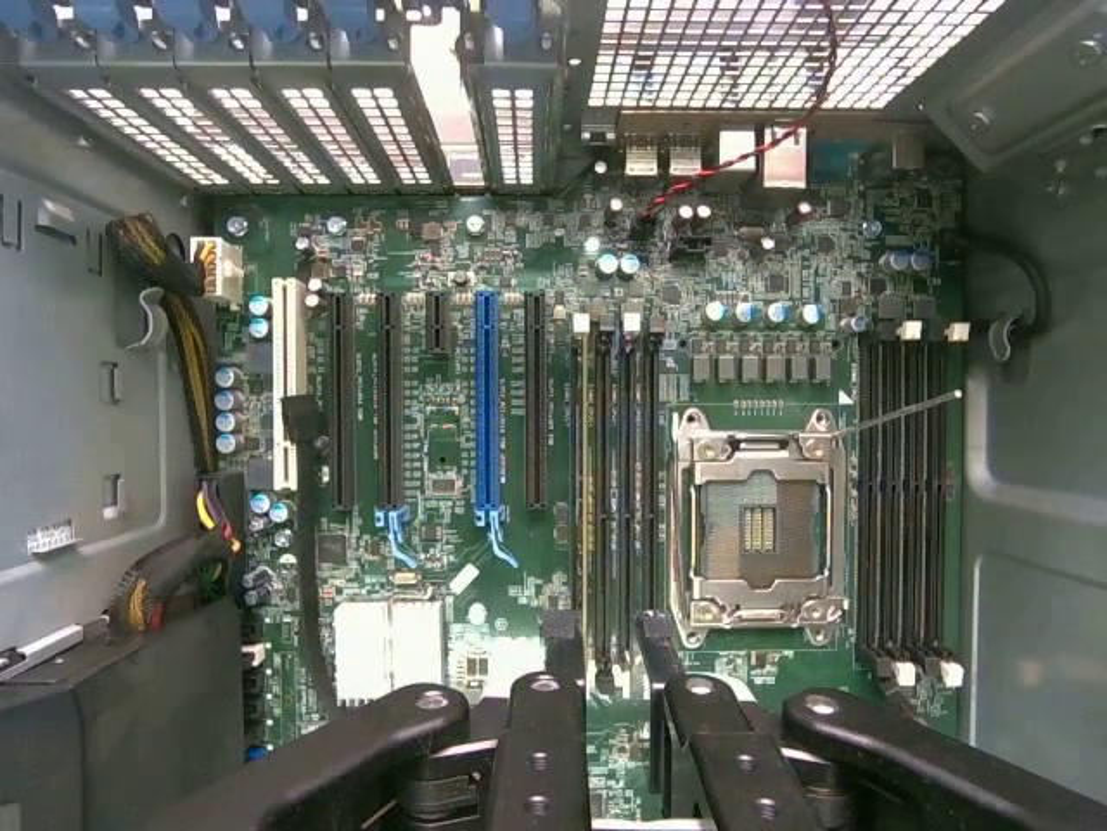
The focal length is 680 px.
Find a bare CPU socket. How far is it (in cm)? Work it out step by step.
Location: (756, 520)
Endpoints: (756, 431), (756, 627)
Size in the image = 627 - 431 = 196 px
True size ≈ 8.3 cm
Depth = focal length * true size / size in the image = 680 * 8.3 / 196 = 28.8 cm
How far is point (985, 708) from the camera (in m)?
0.287
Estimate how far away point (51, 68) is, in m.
0.179
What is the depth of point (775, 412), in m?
0.293
